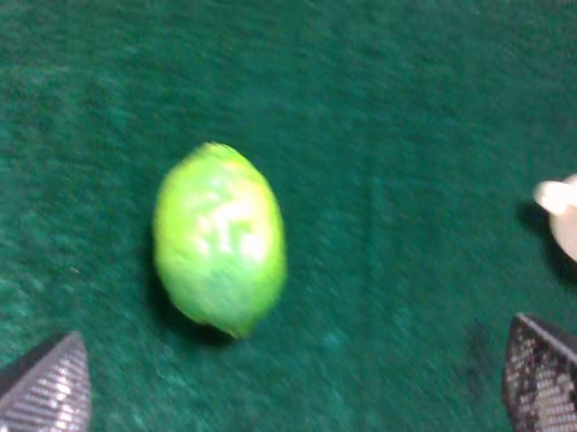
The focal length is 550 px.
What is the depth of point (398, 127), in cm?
31.6
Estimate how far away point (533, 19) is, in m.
0.336
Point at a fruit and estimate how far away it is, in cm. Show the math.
Pixel: (218, 238)
Opposite edges: (215, 143), (222, 331)
Size in pixels = √((222 − 215)² + (331 − 143)²) = 188 px
True size ≈ 8.4 cm
Depth = focal length × true size / size in pixels = 550 × 8.4 / 188 = 24.6 cm
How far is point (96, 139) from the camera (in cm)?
28.1
